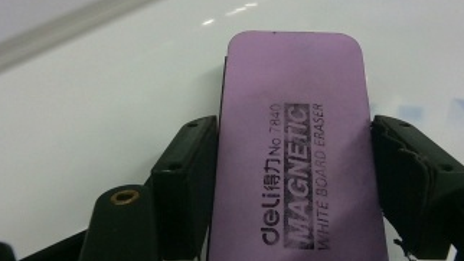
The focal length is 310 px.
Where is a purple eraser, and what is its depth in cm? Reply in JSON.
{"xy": [297, 248], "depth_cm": 7.7}
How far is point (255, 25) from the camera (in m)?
0.158
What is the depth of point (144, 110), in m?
0.138
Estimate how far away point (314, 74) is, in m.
0.099
